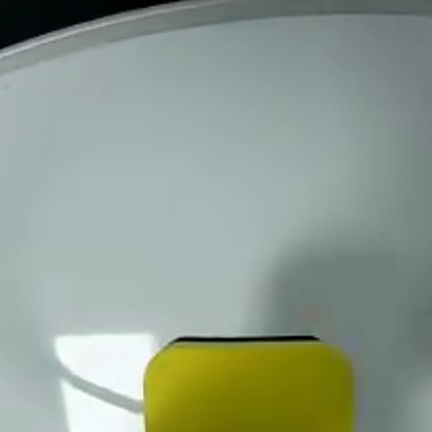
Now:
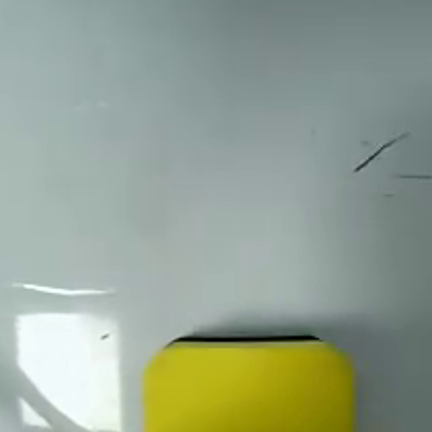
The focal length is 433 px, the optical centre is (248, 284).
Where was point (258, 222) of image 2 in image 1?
out of view
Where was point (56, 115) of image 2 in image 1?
out of view
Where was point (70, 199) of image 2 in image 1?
out of view
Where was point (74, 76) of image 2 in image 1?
out of view
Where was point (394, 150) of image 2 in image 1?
out of view
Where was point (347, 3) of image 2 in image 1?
out of view
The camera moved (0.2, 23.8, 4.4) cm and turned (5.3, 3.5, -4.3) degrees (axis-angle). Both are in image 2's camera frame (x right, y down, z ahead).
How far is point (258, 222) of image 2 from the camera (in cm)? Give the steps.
In image 1: out of view, so can't triangulate
Depth ≈ 12.3 cm
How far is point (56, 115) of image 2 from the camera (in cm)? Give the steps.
In image 1: out of view, so can't triangulate
Depth ≈ 12.6 cm
